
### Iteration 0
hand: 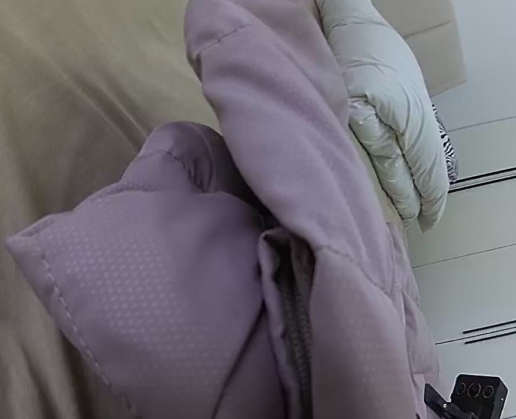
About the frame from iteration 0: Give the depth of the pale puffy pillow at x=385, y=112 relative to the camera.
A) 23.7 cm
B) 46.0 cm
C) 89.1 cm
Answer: C) 89.1 cm

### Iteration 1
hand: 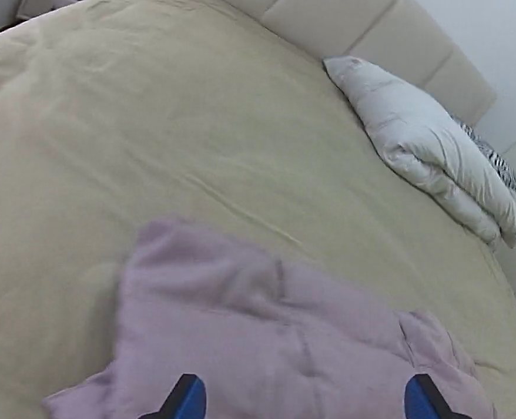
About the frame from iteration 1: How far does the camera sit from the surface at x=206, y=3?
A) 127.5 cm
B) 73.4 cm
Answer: A) 127.5 cm
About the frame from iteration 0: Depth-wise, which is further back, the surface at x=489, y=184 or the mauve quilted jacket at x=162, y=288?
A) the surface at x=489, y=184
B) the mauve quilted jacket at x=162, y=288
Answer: A) the surface at x=489, y=184
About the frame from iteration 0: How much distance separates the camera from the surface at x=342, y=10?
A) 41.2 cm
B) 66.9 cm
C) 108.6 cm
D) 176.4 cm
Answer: C) 108.6 cm
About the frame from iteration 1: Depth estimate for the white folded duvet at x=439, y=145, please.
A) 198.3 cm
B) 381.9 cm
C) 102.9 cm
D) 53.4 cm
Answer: C) 102.9 cm
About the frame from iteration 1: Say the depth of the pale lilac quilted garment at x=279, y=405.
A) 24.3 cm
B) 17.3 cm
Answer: B) 17.3 cm
